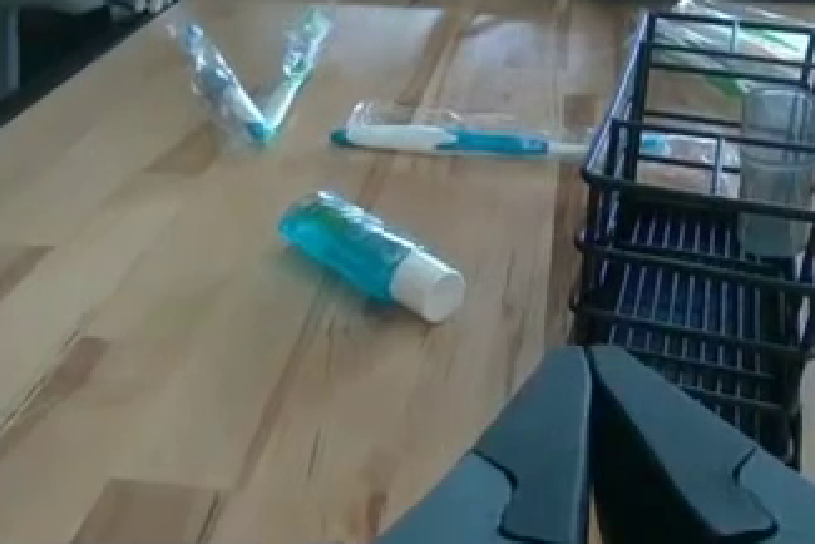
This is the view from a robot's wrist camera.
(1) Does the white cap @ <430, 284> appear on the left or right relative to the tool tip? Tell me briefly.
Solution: Left.
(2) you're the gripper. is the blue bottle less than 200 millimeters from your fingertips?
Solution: no
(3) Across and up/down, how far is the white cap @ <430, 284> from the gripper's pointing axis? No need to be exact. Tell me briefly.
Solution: You'd move 45 millimeters to the left and 70 millimeters down.
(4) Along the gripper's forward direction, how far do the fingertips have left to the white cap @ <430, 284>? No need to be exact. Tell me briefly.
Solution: Roughly 184 millimeters ahead of the tips.
